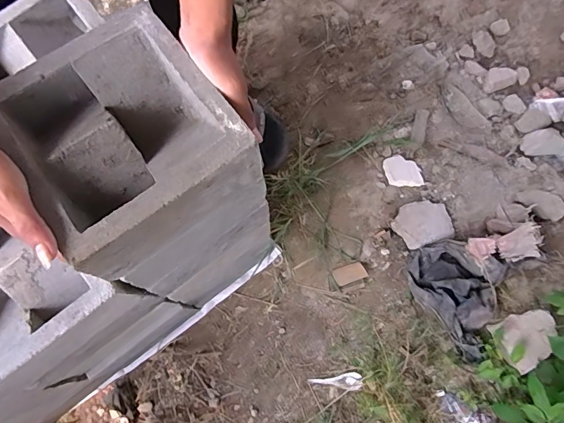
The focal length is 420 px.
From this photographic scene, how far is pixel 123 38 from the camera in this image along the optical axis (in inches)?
16.62

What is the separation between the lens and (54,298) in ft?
1.63

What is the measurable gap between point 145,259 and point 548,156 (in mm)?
1047

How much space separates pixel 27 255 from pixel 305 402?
63.4 cm

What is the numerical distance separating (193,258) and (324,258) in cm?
43.4

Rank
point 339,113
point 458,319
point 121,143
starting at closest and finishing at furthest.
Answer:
point 121,143 < point 458,319 < point 339,113

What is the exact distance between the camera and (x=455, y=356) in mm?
838

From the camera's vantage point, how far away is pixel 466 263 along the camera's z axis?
0.89m

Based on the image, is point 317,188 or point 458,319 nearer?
point 458,319

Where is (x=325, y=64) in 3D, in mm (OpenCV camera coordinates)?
(115, -395, 1113)

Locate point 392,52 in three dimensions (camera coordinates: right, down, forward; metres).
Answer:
(0.306, -0.440, 1.152)

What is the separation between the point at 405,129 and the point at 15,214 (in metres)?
0.93

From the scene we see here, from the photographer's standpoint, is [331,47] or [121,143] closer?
[121,143]

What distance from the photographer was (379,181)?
1010 millimetres

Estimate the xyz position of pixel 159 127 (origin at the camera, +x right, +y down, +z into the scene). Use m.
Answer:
(-0.136, -0.094, 0.462)

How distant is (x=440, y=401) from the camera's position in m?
0.85

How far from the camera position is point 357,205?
0.98 meters

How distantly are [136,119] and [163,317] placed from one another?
0.41 m

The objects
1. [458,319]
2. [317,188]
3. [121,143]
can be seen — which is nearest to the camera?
[121,143]

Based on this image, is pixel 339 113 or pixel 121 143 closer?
pixel 121 143

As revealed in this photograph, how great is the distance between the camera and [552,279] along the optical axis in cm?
89.9

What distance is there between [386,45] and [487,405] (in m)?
0.92

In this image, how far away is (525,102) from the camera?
1095mm
